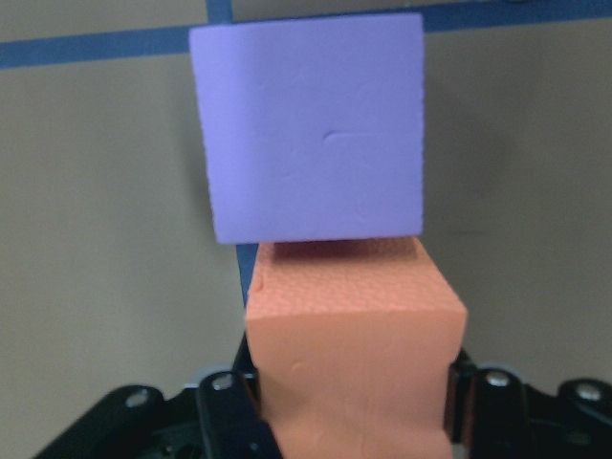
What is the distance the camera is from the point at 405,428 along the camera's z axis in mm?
126

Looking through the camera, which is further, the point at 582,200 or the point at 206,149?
the point at 582,200

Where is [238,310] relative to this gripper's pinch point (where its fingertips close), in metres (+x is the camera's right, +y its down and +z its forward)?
(-0.046, -0.001, 0.046)

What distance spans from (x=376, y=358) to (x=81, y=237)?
14.6 cm

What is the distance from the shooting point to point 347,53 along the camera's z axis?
11.1 centimetres

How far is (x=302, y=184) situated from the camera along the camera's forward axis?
0.120 m

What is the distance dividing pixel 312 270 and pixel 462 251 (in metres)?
0.087

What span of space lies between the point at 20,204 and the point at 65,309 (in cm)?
5.2

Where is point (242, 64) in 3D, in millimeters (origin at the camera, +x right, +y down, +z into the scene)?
(-18, -41, 112)

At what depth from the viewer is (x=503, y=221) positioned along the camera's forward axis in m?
0.190

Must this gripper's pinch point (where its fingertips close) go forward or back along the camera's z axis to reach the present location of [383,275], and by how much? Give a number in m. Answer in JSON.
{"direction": "back", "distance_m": 0.028}

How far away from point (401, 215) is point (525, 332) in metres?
0.121

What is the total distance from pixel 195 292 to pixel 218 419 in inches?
4.72

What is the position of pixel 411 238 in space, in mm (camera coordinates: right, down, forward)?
(34, 4, 155)

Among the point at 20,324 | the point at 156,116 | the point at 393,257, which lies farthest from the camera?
the point at 20,324

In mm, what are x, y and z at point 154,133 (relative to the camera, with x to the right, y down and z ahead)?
(-65, -39, 183)

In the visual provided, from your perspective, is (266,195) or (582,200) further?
(582,200)

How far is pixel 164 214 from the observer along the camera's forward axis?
193 millimetres

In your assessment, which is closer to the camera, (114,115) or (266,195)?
(266,195)

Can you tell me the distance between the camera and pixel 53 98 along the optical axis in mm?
181

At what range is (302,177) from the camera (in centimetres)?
12.0

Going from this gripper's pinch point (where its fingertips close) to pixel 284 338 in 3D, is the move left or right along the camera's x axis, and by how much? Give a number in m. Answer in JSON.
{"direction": "left", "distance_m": 0.019}

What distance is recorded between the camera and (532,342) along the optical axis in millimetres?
206

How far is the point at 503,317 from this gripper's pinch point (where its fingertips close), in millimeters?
86

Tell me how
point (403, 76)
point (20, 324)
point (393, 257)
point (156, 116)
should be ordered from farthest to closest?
point (20, 324) → point (156, 116) → point (393, 257) → point (403, 76)

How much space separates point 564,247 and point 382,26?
0.447 feet

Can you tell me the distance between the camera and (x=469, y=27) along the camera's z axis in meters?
0.168
